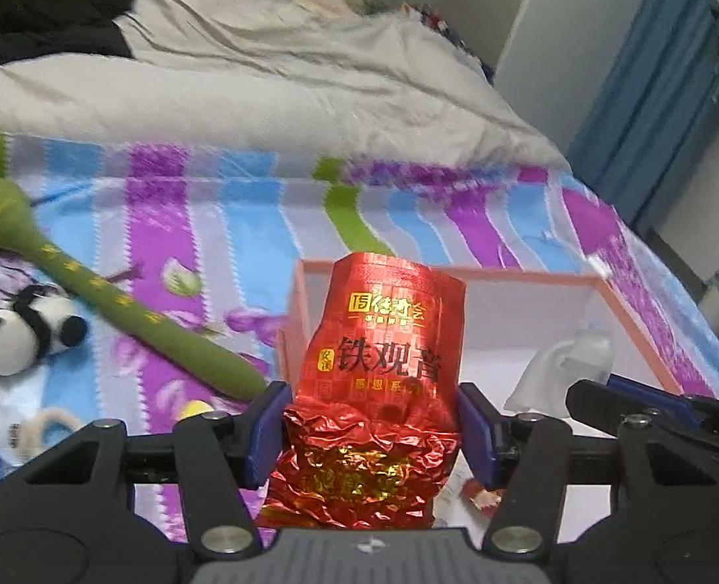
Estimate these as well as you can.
Not the pixel distance, the real one: how far is the point at (274,48) from the point at (20,260), in centimetres? Roughly is fine. Say it as you would aloud.
Answer: sixty-five centimetres
Could you check if the point at (274,48) is closer to the camera than 40 centimetres? Write 1 for yes and 0 for no.
Answer: 0
how far the point at (211,216) from the point at (666,379)
Report lengths in centimetres. Roughly is fine. Say it as you would aloud.
Answer: fifty-three centimetres
Taking the point at (637,402) as the closer one, how much farther is the point at (211,216), in centimetres? Roughly is fine. Say it as you would aloud.
Answer: forty centimetres
What's the range from the camera to the point at (666,379), in centimetres? Roughly is fine. Say it as you would aloud.
Answer: forty centimetres
Is it the point at (20,260) or the point at (599,46) that's closer to the camera?
Answer: the point at (20,260)
